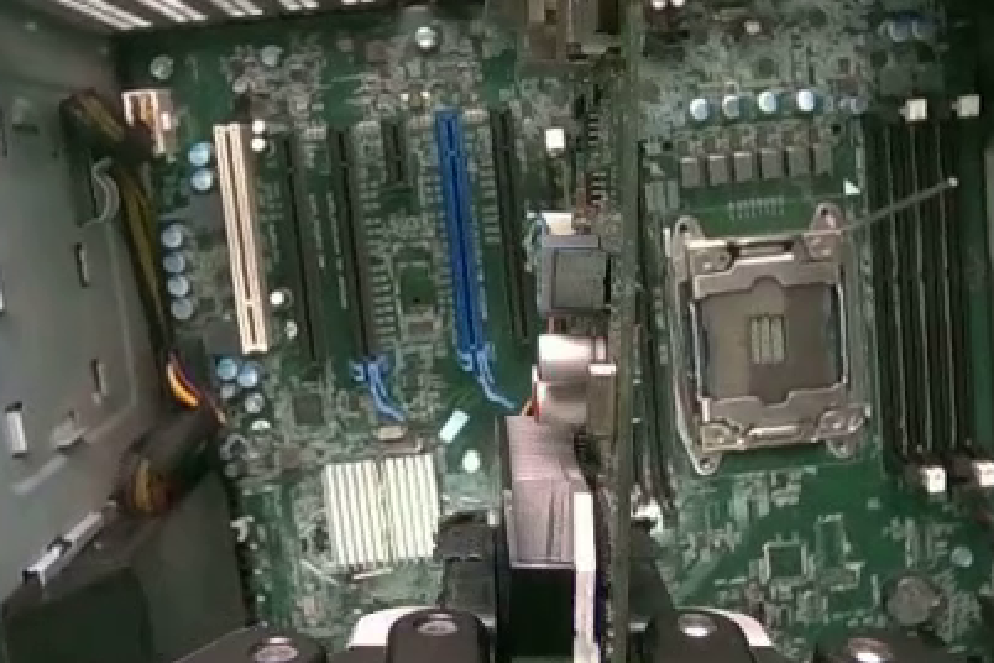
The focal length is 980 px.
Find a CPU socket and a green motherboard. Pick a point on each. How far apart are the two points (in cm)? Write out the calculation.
CPU socket: pixel (770, 369), depth ≈ 38.4 cm
Green motherboard: pixel (802, 90), depth ≈ 36.8 cm
Gap across the image ≈ 10.8 cm
Depth gap = 38.4 − 36.8 = 1.6 cm
Straight-line distance = √(gap across the image² + depth gap²) = √(10.8² + 1.6²) = 10.9 cm
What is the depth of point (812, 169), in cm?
37.8
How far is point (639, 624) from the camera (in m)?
0.116
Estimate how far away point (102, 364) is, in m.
0.326
